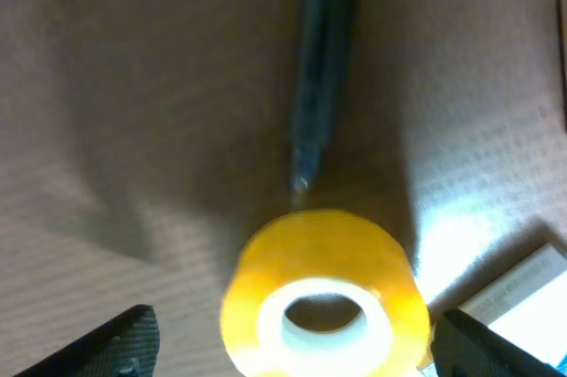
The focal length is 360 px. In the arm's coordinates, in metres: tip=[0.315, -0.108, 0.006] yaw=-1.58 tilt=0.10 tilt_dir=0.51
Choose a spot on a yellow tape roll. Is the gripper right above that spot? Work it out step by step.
Yellow tape roll: at (320, 252)
Spot straight below the gripper: (289, 325)
Offset right in the picture ~ 0.007 m
Offset up in the picture ~ 0.025 m
Picture right, in the arm's axes = (cos(yaw), sin(yaw)) = (cos(-1.58), sin(-1.58)) = (-0.009, -1.000)
Picture up, in the arm's axes = (-sin(yaw), cos(yaw)) = (1.000, -0.009)
Move = offset right * picture right + offset up * picture up = 0.007 * (-0.009, -1.000) + 0.025 * (1.000, -0.009) = (0.025, -0.007) m
New position = tip + move = (0.315, -0.108) + (0.025, -0.007) = (0.340, -0.115) m
Length of the move = sqrt(0.025**2 + (-0.007)**2) = 0.026 m
Lined up (within 0.02 m)? 0.026 >= 0.02, so no
